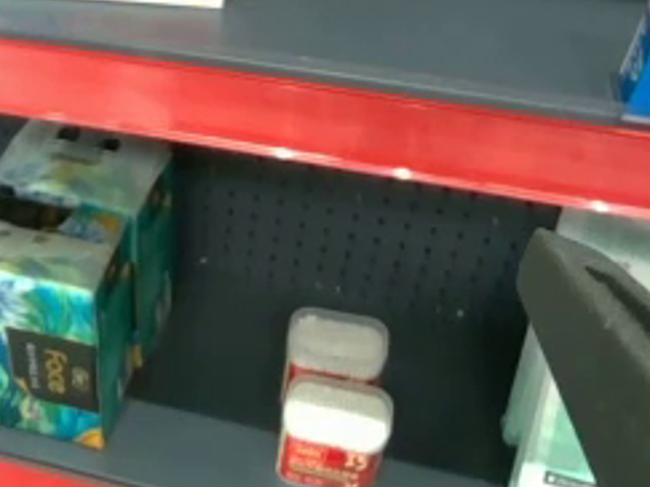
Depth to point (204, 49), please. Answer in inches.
~17.7 inches
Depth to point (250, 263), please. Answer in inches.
~34.5 inches
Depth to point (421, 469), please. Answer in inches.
~29.9 inches
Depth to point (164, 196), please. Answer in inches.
~29.0 inches
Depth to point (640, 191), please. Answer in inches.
~18.0 inches
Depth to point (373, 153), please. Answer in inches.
~17.8 inches
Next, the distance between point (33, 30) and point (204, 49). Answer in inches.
~3.6 inches
